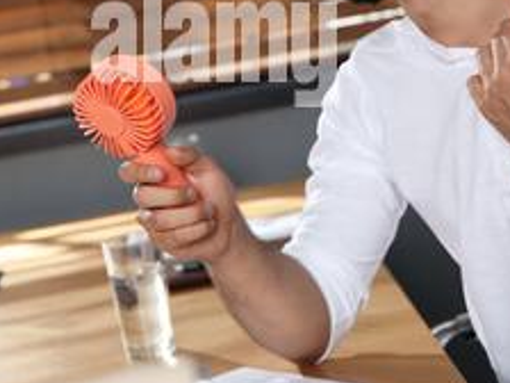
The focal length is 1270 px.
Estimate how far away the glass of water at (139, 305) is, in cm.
151.5
